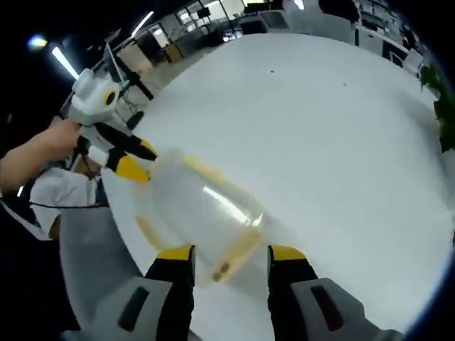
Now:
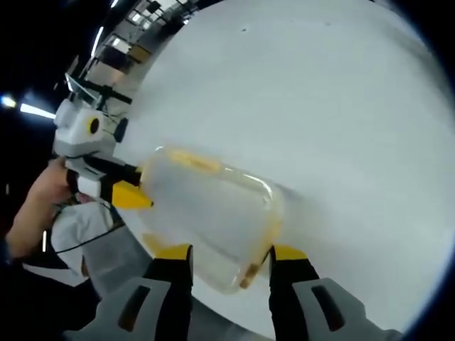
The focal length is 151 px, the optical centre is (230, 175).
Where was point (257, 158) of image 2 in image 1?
[248, 181]
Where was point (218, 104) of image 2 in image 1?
[229, 127]
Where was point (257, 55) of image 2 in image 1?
[276, 95]
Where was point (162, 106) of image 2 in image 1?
[180, 112]
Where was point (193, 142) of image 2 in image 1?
[198, 152]
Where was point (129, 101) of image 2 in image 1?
[150, 97]
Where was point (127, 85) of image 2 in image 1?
[150, 78]
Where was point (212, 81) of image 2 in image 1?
[231, 106]
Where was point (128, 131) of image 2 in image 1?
[141, 123]
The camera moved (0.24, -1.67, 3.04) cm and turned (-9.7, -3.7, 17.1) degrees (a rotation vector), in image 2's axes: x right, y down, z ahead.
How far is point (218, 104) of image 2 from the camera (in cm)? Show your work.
In image 1: (229, 127)
Lens distortion: too large to triangulate
Depth by eye: about 23.6 cm
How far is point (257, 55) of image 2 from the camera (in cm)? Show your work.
In image 1: (276, 95)
Lens distortion: too large to triangulate
Depth by eye: about 21.6 cm
